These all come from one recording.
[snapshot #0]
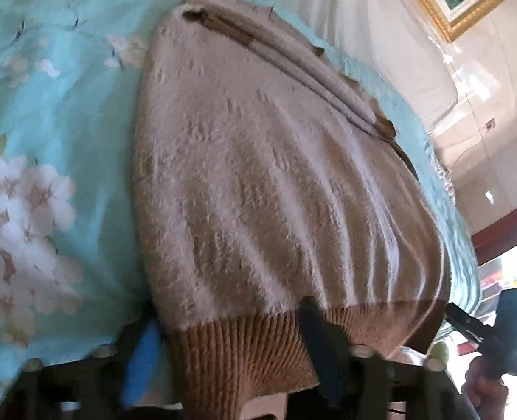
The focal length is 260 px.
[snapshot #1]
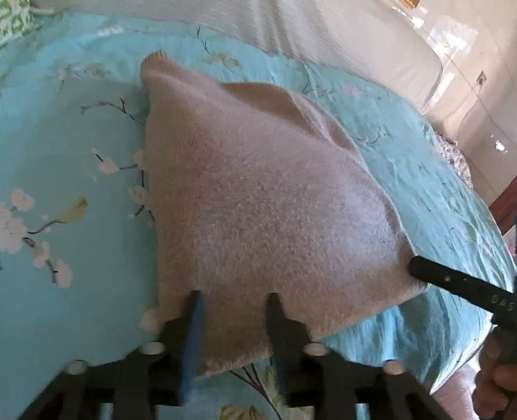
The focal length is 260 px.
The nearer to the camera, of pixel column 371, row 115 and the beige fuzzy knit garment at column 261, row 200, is the beige fuzzy knit garment at column 261, row 200.
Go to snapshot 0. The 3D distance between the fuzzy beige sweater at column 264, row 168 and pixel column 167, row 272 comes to 4 inches.
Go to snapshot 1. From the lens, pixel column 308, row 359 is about 3 inches away.
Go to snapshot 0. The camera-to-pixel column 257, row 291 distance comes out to 5 inches.
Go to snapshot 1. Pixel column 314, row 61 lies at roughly 26 inches from the camera.
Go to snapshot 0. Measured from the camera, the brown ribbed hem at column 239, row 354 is 4 inches away.
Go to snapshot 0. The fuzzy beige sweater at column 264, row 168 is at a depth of 7 inches.
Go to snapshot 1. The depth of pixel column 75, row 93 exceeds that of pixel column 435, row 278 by 2 inches.
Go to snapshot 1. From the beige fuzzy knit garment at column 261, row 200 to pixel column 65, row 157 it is 7 inches.
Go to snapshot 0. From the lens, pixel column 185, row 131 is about 6 inches away.
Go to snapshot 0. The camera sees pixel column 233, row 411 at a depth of 4 inches.
